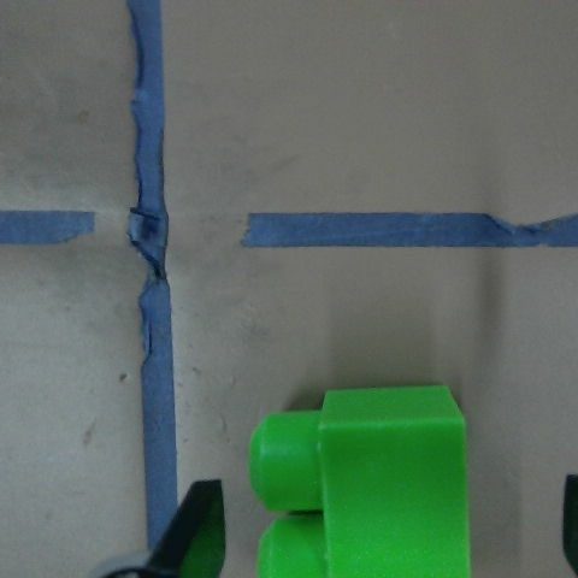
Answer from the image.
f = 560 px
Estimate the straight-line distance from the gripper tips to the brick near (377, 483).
roughly 1.9 centimetres
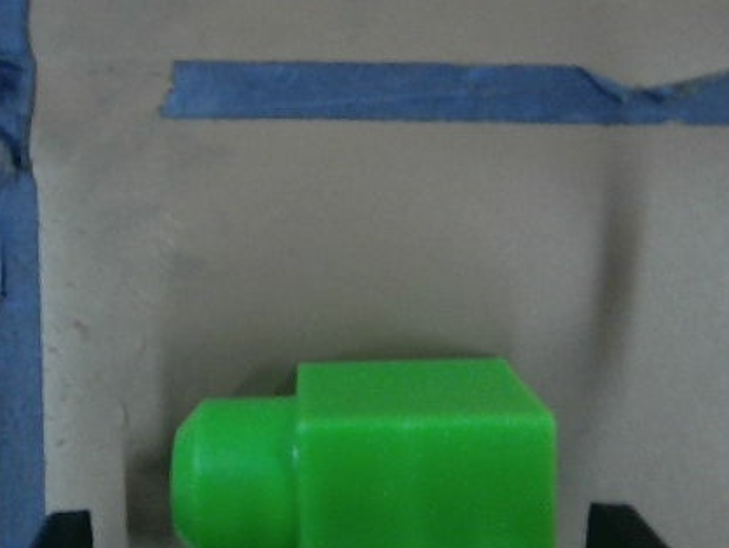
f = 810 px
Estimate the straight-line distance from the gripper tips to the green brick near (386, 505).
roughly 4.5 centimetres
